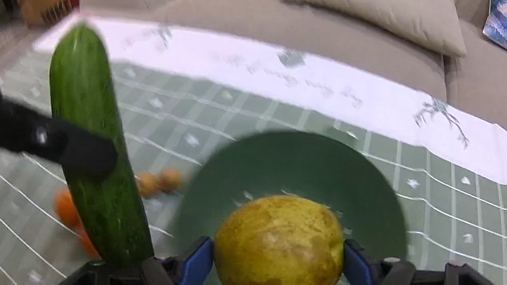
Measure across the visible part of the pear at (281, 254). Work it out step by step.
Real span ≈ 5.4 cm
Endpoints: (213, 254), (343, 254)
Span in the image = 343 - 213 = 130 px
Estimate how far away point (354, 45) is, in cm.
55.6
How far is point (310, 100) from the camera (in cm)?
44.4
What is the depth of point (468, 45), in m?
0.637
